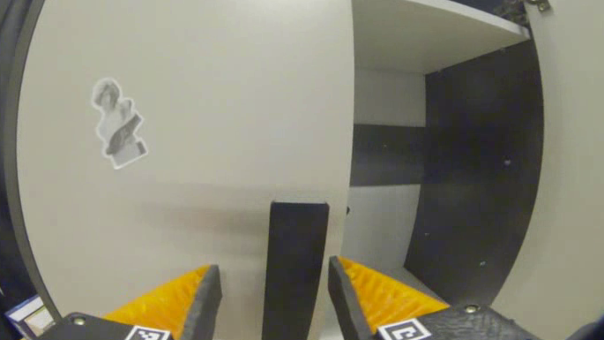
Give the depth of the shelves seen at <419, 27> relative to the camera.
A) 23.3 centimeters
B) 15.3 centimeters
A)
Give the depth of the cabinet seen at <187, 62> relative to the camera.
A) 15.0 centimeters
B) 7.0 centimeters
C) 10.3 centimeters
A)
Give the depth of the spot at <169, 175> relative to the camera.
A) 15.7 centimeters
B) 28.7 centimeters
A)
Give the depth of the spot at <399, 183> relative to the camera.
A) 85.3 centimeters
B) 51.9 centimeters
B)
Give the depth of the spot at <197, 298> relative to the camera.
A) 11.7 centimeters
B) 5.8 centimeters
A)
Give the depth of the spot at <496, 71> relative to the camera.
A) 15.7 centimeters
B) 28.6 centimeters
B)
